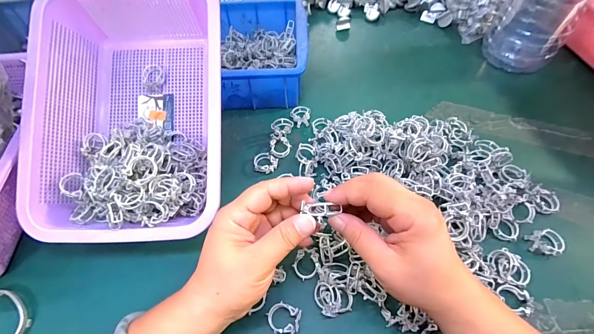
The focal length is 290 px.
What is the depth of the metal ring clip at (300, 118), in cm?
41.3
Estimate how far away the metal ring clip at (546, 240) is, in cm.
30.4
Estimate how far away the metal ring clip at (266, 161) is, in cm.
36.7
